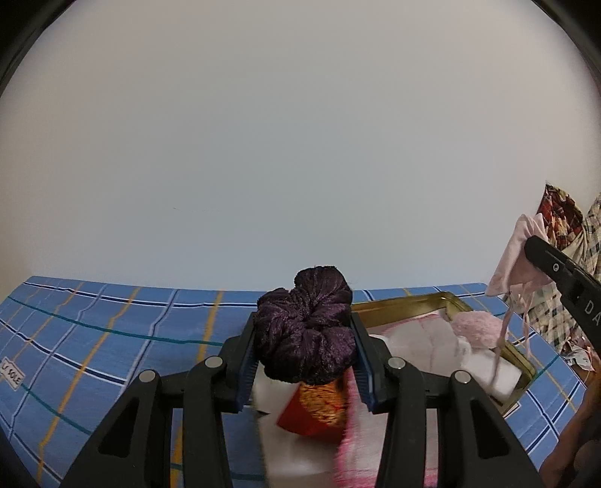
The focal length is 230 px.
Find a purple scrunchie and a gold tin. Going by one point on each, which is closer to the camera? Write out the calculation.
Purple scrunchie: pixel (303, 336), depth ≈ 9.1 cm
Gold tin: pixel (374, 314), depth ≈ 26.2 cm
Comparison: 9.1 < 26.2
Answer: purple scrunchie
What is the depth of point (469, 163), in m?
0.298
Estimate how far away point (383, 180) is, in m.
0.294
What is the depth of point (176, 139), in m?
0.229
